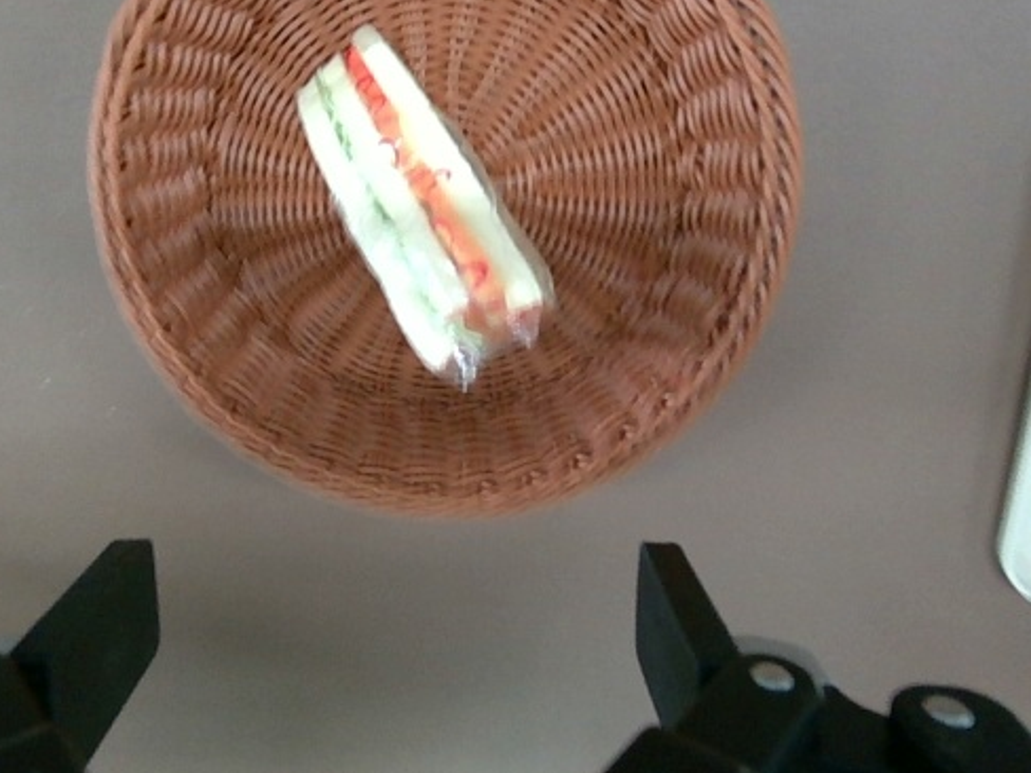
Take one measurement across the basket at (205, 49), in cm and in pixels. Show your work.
Real span: about 28.8 cm
Opposite edges: (89, 160), (799, 160)
Span in pixels = 799 - 89 = 710 px
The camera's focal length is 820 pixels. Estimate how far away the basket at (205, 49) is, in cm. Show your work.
Depth = focal length * real span / span in pixels = 820 * 28.8 / 710 = 33.3 cm
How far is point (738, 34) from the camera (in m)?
0.317
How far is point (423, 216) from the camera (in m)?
0.295
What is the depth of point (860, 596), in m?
0.444
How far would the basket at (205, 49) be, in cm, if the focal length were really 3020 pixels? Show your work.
Depth = focal length * real span / span in pixels = 3020 * 28.8 / 710 = 122.5 cm
